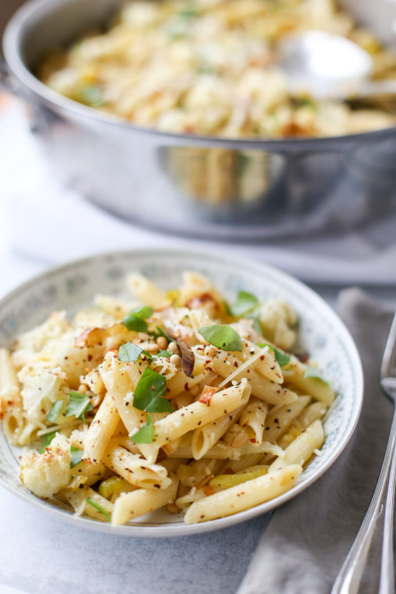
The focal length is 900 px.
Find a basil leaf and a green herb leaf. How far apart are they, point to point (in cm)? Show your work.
Basil leaf: at (149, 390), depth ≈ 37.8 cm
Green herb leaf: at (222, 337), depth ≈ 39.6 cm
Difference across the image ≈ 3.8 cm
Depth difference = 39.6 - 37.8 = 1.8 cm
Distance = √(difference across the image² + depth difference²) = √(3.8² + 1.8²) = 4.2 cm
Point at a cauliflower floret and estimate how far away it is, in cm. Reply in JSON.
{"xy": [48, 468], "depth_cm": 36.1}
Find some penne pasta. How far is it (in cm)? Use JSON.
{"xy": [243, 496], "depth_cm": 36.2}
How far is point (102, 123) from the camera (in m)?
0.502
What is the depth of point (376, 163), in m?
0.516
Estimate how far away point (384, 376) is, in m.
0.448
